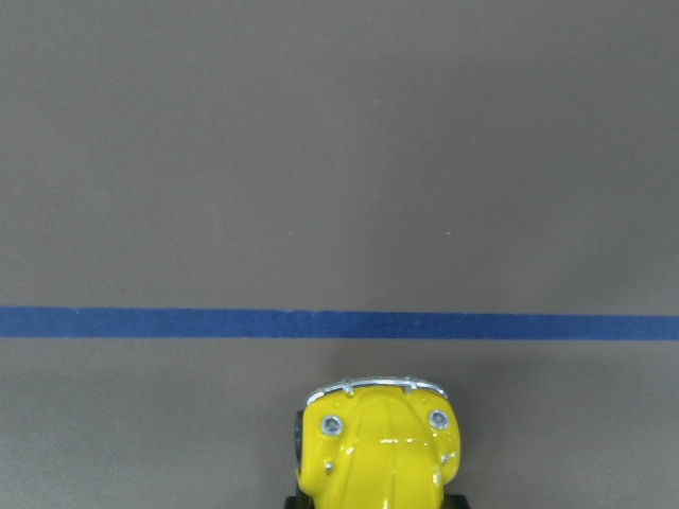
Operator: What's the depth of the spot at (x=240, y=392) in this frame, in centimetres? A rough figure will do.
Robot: About 17 centimetres.
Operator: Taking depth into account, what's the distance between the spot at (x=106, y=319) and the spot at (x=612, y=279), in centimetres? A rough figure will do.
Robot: Estimated: 18 centimetres.
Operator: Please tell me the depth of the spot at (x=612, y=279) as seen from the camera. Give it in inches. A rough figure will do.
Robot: I'd say 7 inches.
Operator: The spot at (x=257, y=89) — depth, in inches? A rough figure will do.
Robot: It's roughly 6 inches from the lens.
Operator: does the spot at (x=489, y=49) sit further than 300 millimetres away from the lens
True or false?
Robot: false
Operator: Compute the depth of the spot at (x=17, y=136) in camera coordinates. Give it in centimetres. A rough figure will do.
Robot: It's about 14 centimetres away.
